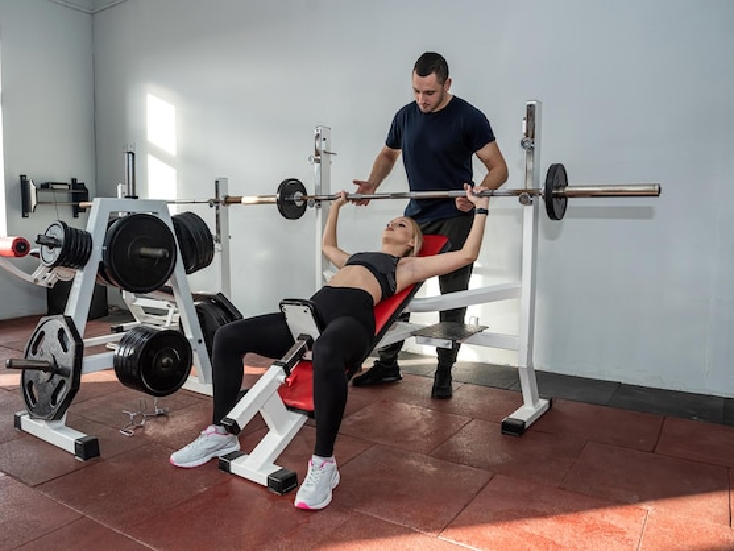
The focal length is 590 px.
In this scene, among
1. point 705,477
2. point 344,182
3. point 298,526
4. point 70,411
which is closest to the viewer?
point 298,526

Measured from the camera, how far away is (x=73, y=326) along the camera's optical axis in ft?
6.74

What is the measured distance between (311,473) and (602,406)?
1.56 metres

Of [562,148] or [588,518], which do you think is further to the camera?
[562,148]

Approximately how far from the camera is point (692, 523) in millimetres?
1627

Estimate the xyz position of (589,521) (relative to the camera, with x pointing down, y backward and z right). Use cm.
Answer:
(68, -164, 61)

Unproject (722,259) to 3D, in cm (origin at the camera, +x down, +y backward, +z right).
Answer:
(-8, -274, 163)

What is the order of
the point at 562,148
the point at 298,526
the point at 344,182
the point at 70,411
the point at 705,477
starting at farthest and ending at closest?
the point at 344,182 > the point at 562,148 > the point at 70,411 > the point at 705,477 > the point at 298,526

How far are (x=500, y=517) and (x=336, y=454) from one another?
0.64 m

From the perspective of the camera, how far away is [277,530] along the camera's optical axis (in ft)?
5.08

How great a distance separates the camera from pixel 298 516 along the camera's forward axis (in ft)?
5.35

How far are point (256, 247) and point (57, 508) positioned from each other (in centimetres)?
278

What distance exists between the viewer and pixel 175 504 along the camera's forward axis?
169 cm

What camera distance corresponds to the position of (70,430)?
84.1 inches

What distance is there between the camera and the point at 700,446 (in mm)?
2200

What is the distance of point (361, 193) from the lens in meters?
2.70

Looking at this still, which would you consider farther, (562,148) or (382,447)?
(562,148)

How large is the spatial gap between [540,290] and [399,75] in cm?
151

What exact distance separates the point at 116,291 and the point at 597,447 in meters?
4.35

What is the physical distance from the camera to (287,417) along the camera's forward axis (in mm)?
1837

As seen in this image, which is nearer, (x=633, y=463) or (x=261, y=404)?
(x=261, y=404)

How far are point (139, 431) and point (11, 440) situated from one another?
447mm

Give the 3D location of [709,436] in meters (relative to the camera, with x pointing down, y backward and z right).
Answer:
(0.62, -2.30, 1.32)
